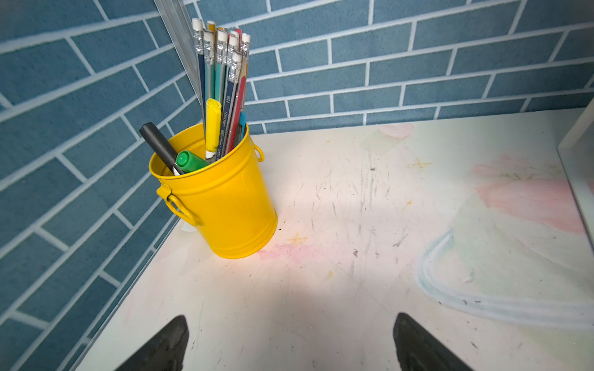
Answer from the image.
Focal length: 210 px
How far left or right should I steer the arm to line up with the yellow pencil cup? Measure in m. Answer in JSON. Count left as positive. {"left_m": 0.064}
what's the forward distance to the yellow pencil cup from the fingertips along the gripper's pointing direction
Measure in m. Answer in JSON. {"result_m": 0.106}
